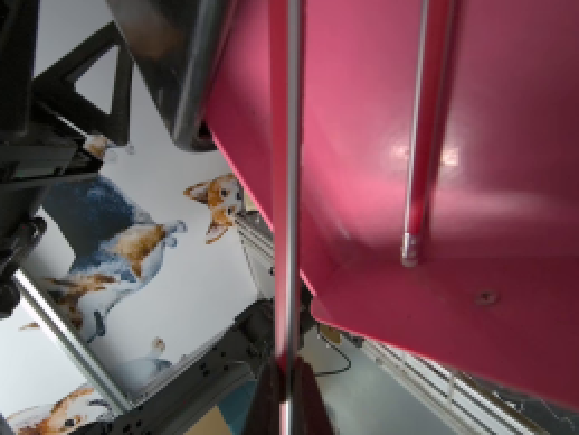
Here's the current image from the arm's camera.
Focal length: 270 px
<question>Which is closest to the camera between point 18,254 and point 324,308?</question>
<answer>Point 324,308.</answer>
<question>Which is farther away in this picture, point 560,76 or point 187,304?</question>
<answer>Point 187,304.</answer>
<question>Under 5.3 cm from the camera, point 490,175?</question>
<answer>No.</answer>
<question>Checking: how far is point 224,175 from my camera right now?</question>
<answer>65.7 cm.</answer>
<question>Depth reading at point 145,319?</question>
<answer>63.7 cm.</answer>
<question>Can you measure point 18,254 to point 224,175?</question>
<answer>48.2 cm.</answer>
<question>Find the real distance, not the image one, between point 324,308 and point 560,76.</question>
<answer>11.0 cm.</answer>
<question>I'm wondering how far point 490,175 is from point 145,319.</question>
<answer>72.1 cm.</answer>
